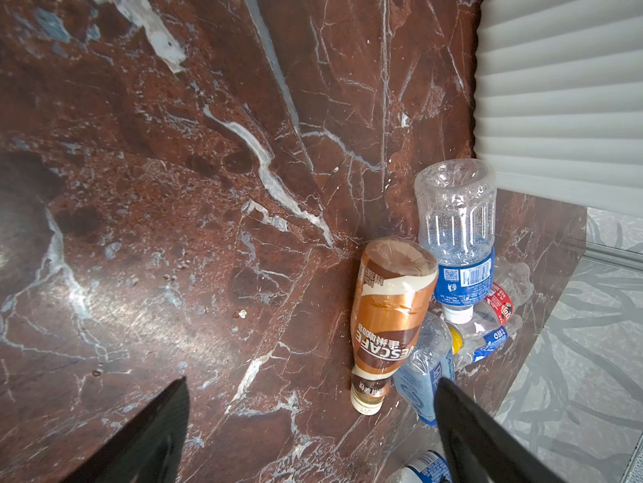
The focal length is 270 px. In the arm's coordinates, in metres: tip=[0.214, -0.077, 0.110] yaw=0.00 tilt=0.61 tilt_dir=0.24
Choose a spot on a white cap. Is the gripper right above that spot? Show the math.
White cap: at (364, 408)
Where the gripper would land: (218, 279)
Error right in the picture ≈ 0.117 m
Error up in the picture ≈ -0.151 m
Picture right, in the arm's axes = (cos(yaw), sin(yaw)) = (cos(0.00), sin(0.00)) = (1.000, 0.000)
Picture up, in the arm's axes = (-sin(yaw), cos(yaw)) = (0.000, 1.000)
Move = error right × picture right + error up × picture up = 0.117 × (1.000, 0.000) + (-0.151) × (0.000, 1.000) = (0.117, -0.151) m
Target = tip + move = (0.214, -0.077) + (0.117, -0.151) = (0.331, -0.228) m
Distance to move = √(0.117² + (-0.151)²) = 0.191 m
Lined up (within 0.02 m)? 0.191 ≥ 0.02, so no
